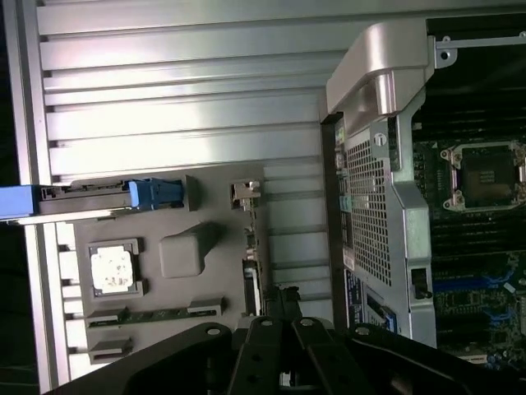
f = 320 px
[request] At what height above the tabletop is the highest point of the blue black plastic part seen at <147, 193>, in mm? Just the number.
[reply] 165
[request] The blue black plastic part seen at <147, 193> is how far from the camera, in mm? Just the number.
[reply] 217
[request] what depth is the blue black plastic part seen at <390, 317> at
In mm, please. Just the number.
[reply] 230
